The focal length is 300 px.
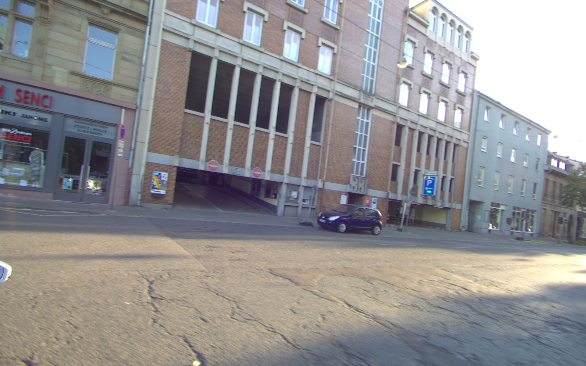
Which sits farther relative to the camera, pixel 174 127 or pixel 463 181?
pixel 463 181

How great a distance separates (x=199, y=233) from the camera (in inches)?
362

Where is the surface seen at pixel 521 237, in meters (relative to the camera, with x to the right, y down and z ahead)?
(22.68, 4.46, 30.11)

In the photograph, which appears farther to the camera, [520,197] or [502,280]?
[520,197]

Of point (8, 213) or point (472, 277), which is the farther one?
point (8, 213)

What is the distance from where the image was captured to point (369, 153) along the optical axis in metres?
22.4

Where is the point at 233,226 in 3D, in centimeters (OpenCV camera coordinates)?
(-247, 139, 1219)

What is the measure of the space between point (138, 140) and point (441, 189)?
24431 mm

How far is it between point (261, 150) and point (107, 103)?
7.93 meters

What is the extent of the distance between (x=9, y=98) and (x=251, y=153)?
34.1 feet

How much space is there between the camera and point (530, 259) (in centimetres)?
1380

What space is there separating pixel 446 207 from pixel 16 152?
1228 inches

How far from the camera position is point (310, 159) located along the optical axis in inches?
782

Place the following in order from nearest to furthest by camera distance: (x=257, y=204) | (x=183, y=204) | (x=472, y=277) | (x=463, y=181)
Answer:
(x=472, y=277) → (x=183, y=204) → (x=257, y=204) → (x=463, y=181)

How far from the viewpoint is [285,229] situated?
1338 cm

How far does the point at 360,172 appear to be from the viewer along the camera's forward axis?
72.8 ft

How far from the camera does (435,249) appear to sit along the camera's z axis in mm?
12509

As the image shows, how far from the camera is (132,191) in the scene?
14.3m

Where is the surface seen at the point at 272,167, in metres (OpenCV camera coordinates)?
(-1.33, -1.37, 18.37)

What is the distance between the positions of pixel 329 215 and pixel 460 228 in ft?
63.8

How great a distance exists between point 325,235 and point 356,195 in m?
10.5

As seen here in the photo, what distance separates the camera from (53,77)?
1258cm

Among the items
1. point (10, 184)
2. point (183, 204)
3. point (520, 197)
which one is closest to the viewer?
point (10, 184)
